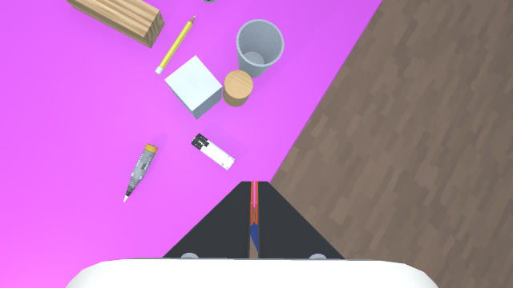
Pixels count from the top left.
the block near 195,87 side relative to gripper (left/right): Left.
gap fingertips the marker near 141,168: 12.2 in.
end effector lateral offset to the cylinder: Left by 1.0 in.
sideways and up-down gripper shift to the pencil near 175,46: Left by 5.0 in / up by 1.5 in.
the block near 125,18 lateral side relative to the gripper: Left.
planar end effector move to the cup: Right by 0.2 in / up by 1.5 in.
